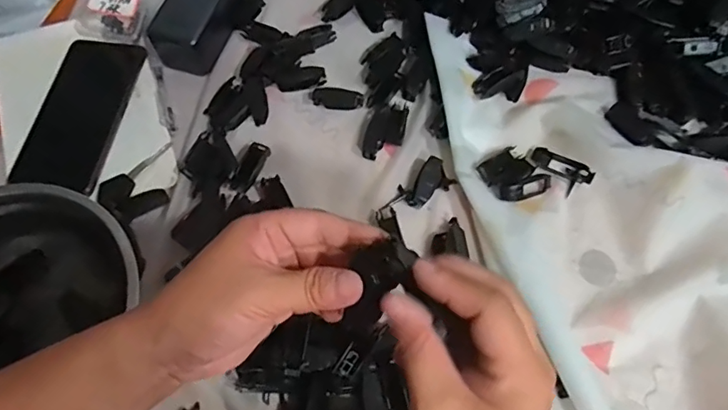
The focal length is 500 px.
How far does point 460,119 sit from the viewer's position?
1.491ft

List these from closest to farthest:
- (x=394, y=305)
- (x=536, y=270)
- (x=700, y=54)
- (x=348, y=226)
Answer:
(x=394, y=305) < (x=348, y=226) < (x=536, y=270) < (x=700, y=54)

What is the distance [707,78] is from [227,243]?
0.471 metres

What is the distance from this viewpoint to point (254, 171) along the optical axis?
451mm

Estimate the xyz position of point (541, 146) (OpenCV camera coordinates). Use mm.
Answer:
(167, -55, 459)

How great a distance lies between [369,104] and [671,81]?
0.293m

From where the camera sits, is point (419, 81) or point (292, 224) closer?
point (292, 224)

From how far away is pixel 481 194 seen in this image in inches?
17.04

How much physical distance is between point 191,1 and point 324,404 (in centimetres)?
39.2

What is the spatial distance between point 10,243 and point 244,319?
29.6 centimetres

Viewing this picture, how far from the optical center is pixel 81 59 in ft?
1.637

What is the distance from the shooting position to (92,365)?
0.240m

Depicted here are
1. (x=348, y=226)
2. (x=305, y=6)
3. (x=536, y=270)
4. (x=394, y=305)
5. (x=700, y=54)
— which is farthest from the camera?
(x=305, y=6)

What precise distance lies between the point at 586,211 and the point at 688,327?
12.0cm

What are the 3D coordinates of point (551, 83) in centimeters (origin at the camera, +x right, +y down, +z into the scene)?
(19.0, -12.2, 49.2)

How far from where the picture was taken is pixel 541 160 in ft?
1.497

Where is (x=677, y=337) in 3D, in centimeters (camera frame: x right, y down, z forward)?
(25.3, 10.6, 39.6)

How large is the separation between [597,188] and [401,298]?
0.292m

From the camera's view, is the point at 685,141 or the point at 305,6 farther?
the point at 305,6

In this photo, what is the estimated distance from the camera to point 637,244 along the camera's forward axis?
0.421 metres

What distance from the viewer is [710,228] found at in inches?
16.25

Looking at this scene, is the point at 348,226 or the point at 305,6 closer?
the point at 348,226

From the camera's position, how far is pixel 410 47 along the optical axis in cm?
50.1
